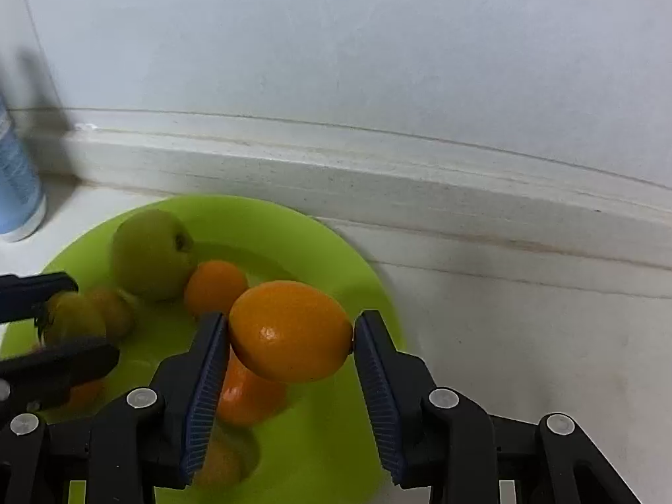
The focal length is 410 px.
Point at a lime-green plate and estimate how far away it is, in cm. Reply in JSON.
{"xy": [351, 278], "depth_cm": 21.3}
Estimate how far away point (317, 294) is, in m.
0.12
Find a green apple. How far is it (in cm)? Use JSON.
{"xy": [150, 253], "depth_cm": 19.7}
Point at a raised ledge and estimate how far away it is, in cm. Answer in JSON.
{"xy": [417, 167], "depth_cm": 23.3}
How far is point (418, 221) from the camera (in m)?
0.25
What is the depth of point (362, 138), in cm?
23.8
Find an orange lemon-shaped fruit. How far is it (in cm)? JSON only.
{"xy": [291, 330], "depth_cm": 11.1}
